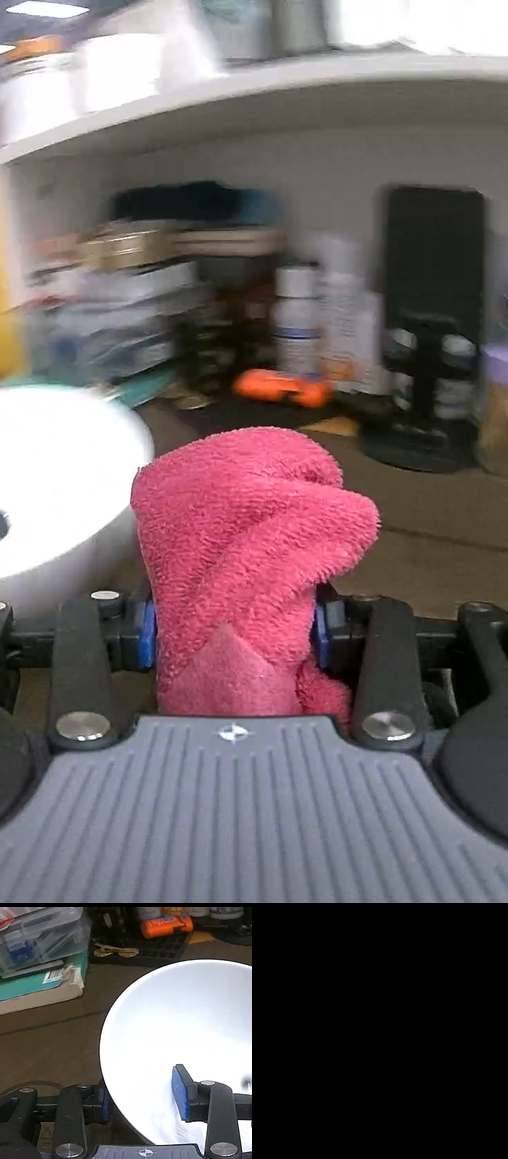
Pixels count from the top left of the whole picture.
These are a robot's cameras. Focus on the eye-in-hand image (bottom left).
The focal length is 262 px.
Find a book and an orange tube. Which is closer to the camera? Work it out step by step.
Book: at (28, 993), depth ≈ 26.8 cm
Orange tube: at (165, 926), depth ≈ 32.2 cm
Comparison: 26.8 < 32.2
Closer: book
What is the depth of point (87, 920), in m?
0.292
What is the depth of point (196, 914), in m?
0.361
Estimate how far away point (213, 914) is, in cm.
36.2
